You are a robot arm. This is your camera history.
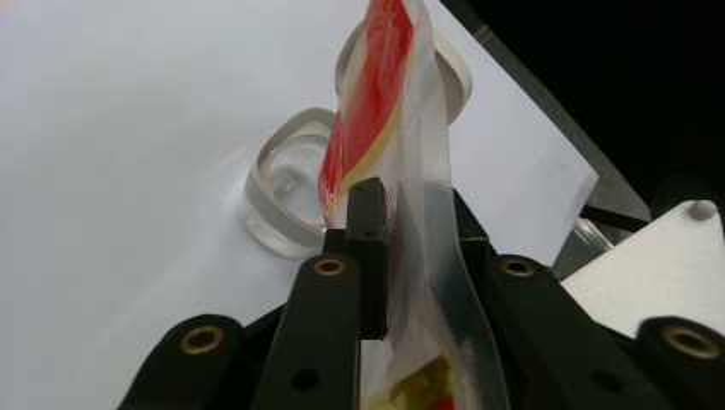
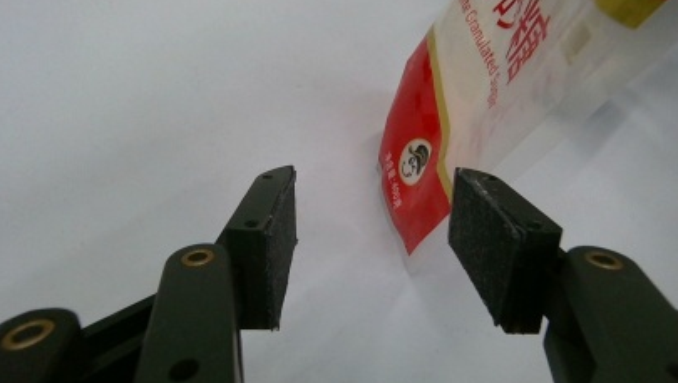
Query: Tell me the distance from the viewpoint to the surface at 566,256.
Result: The camera is 0.07 m from the surface at 566,256.
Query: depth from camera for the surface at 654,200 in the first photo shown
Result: Roughly 0.40 m.
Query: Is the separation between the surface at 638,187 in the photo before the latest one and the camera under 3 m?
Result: yep
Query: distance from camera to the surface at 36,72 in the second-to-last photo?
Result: 0.27 m, roughly.
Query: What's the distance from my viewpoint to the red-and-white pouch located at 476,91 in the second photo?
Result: Its depth is about 0.15 m.
